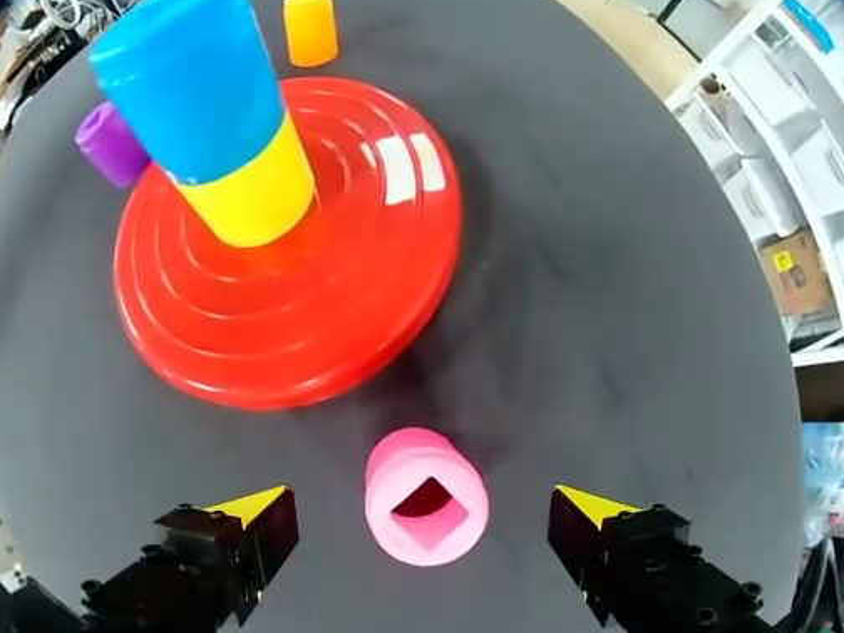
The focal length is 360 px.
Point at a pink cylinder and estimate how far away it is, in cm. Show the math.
Position in the image: (409, 464)
Endpoints: (365, 496), (486, 496)
Span in the image = 486 - 365 = 121 px
Real span ≈ 3.3 cm
Distance = focal length * real span / span in the image = 360 * 3.3 / 121 = 9.8 cm
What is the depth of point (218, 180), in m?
0.080
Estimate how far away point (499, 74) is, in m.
0.167
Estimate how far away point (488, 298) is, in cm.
15.2
